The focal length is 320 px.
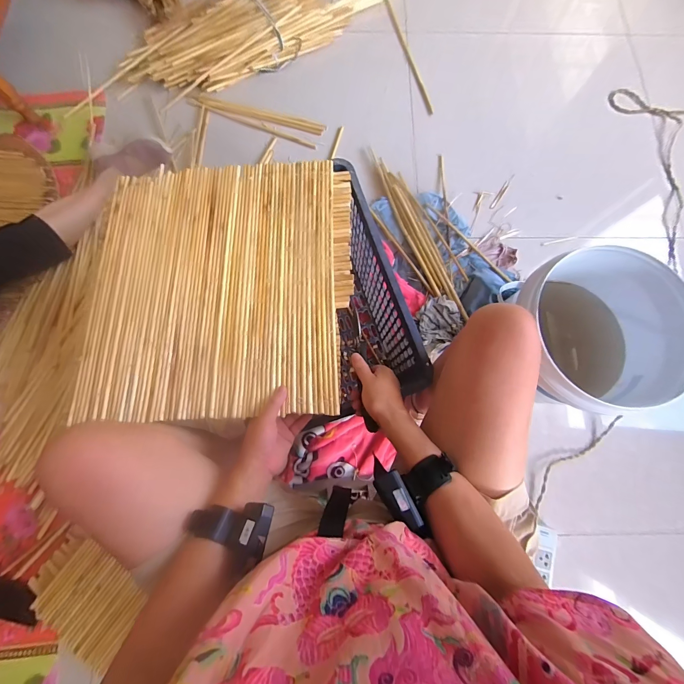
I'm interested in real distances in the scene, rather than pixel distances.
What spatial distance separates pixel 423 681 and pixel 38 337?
111.9cm

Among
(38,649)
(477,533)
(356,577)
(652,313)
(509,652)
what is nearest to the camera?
(509,652)

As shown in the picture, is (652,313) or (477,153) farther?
(477,153)

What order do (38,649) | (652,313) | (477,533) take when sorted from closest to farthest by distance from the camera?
(477,533) → (652,313) → (38,649)

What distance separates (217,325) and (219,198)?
0.260m

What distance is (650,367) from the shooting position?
59.6 cm

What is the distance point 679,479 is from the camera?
866 mm

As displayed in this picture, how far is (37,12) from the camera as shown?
119.3cm

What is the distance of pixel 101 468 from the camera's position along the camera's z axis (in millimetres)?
363

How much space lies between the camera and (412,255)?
2.957 ft

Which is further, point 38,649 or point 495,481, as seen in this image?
point 38,649

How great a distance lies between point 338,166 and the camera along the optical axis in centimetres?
63.4

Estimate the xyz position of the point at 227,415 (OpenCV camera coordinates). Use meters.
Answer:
(-0.177, 0.114, 0.488)

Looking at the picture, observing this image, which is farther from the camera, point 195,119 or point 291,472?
point 195,119

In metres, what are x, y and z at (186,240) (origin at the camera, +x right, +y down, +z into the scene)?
(-0.290, -0.189, 0.587)

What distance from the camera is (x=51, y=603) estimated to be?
0.697 meters

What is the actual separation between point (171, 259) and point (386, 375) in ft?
1.443

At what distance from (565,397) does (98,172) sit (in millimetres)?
1302

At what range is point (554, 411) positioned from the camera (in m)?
0.826

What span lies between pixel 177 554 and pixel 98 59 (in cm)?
192.2

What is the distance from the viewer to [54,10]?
120.6 cm

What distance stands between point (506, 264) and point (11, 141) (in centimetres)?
149.9

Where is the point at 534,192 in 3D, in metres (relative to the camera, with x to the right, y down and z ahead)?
(0.615, -0.477, 1.007)
